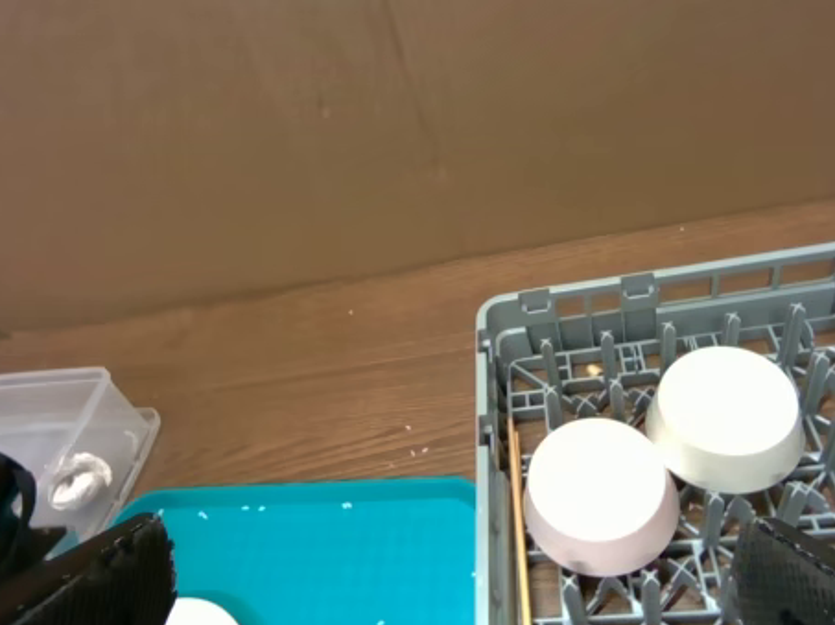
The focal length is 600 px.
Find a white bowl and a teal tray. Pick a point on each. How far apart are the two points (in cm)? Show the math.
White bowl: pixel (599, 491), depth ≈ 42.4 cm
Teal tray: pixel (334, 561), depth ≈ 54.2 cm
Gap across the image ≈ 23.2 cm
Depth gap = 54.2 - 42.4 = 11.8 cm
Distance = √(gap across the image² + depth gap²) = √(23.2² + 11.8²) = 26.0 cm
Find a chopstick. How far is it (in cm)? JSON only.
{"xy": [515, 439], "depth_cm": 55.8}
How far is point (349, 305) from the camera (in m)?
0.782
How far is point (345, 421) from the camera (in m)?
0.653
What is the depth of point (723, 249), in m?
0.676
